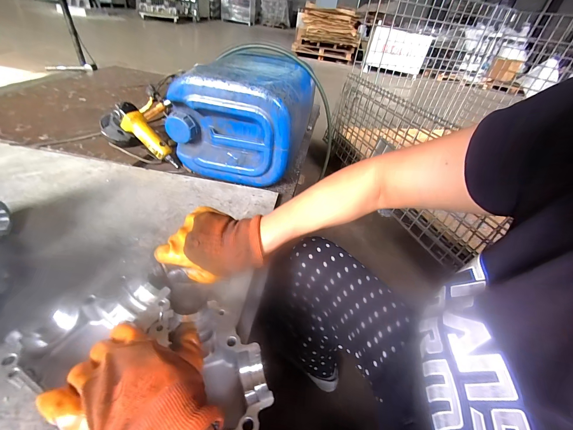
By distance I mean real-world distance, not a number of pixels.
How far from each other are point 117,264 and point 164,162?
1.187 ft

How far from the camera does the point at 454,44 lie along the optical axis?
1.570 metres

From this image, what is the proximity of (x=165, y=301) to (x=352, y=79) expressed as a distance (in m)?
1.428

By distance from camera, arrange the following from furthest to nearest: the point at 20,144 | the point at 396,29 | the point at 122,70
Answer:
the point at 396,29, the point at 122,70, the point at 20,144

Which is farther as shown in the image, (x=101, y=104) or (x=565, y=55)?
(x=565, y=55)

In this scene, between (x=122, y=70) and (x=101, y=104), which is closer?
(x=101, y=104)

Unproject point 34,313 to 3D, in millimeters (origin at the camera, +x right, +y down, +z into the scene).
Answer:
(-331, 129, 340)

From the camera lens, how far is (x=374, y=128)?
1.281 metres

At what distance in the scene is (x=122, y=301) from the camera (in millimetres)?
334

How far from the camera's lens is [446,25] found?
4.737 ft

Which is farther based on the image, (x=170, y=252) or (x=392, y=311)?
(x=392, y=311)

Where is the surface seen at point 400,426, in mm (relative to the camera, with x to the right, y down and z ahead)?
(134, 249, 305)

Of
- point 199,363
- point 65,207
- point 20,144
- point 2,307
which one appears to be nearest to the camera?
point 199,363

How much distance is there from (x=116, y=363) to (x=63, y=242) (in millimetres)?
312

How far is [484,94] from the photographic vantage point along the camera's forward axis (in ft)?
5.499

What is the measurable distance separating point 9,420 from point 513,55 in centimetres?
245.1

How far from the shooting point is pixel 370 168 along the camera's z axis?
1.135 feet

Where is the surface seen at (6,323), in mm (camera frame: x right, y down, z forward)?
(-351, 136, 324)

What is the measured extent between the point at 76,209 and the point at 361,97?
4.087 ft

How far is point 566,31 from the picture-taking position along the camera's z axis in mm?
1449

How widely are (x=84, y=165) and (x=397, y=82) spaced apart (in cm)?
167.5

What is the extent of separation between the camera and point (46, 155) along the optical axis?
24.75 inches

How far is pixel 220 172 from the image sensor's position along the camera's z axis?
628 mm
